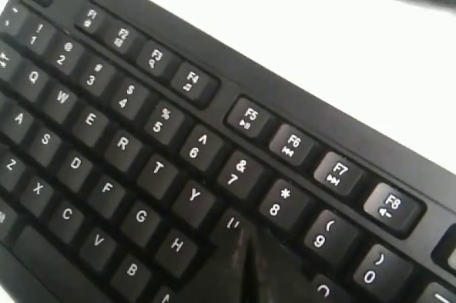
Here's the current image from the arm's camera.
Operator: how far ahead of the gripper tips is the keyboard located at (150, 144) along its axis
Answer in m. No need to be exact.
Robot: Approximately 0.05 metres.
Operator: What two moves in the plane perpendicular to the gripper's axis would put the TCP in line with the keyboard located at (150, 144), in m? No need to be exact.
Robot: Left 0.04 metres, up 0.03 metres.
